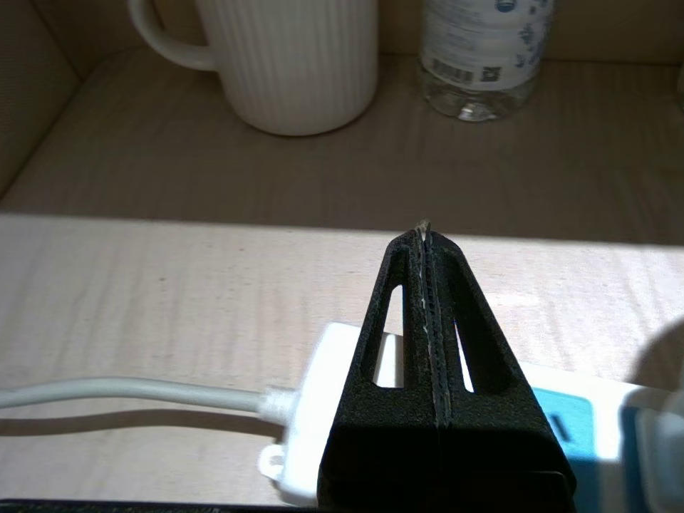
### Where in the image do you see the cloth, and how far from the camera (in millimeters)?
I can't see the cloth here.

### depth check: the desk seen at x=137, y=285 beyond pixel x=35, y=157?
No.

### Give the depth of pixel x=50, y=269 relative to the camera. [millimeters] Tell me briefly.
Depth: 223mm.

### Find the depth of pixel x=665, y=341. [millimeters] Tell me briefly.
194mm.

